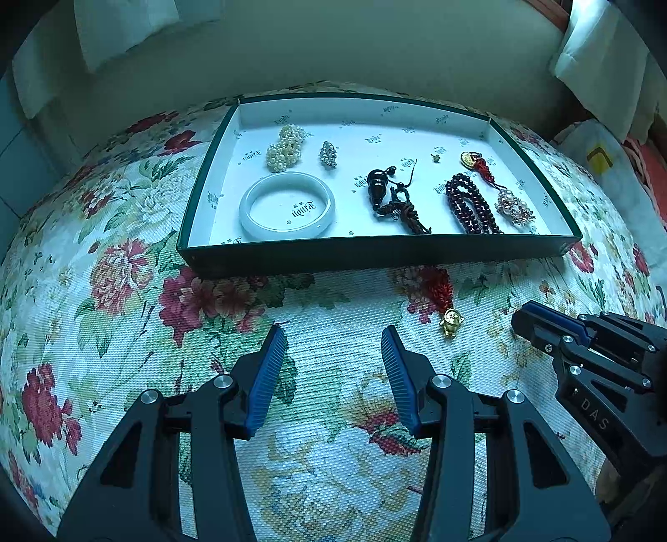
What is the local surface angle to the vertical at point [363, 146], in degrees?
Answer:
around 90°
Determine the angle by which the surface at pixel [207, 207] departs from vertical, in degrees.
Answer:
around 7°
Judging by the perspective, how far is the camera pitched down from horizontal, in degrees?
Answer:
around 59°
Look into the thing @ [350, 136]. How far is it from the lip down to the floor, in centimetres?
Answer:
around 3.4 centimeters
